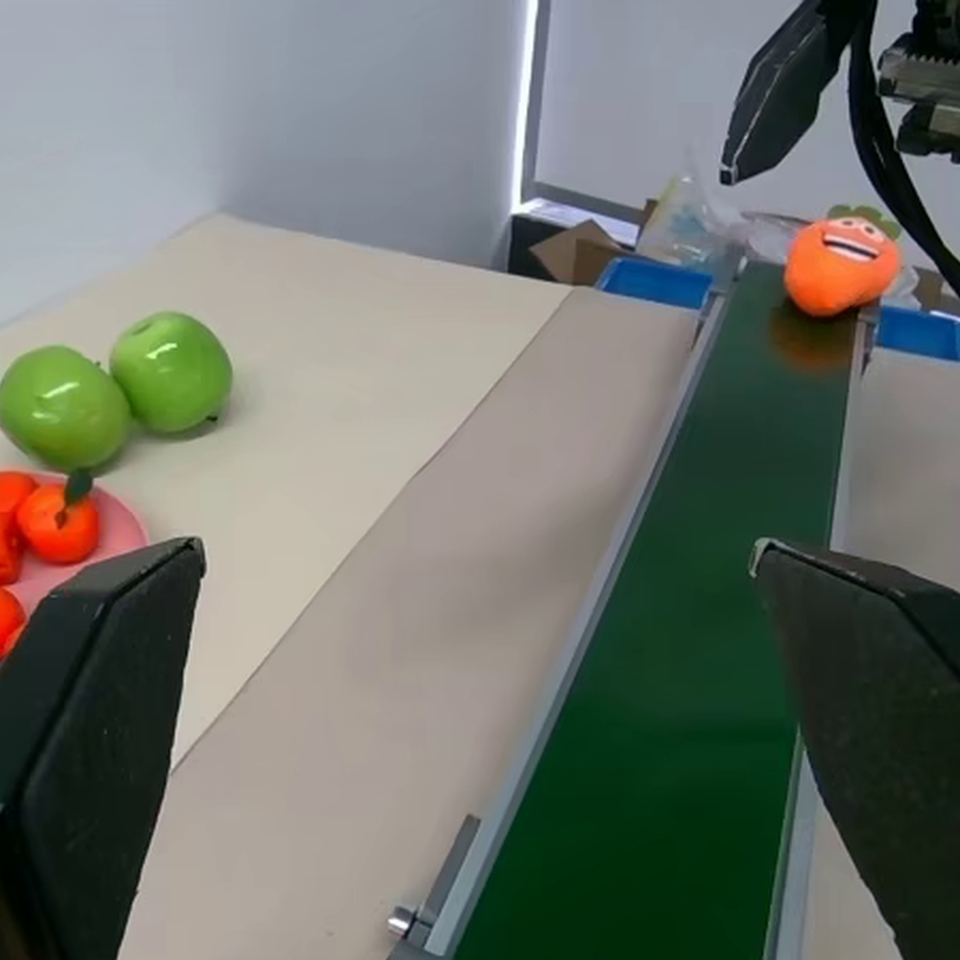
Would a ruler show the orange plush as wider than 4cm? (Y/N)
Y

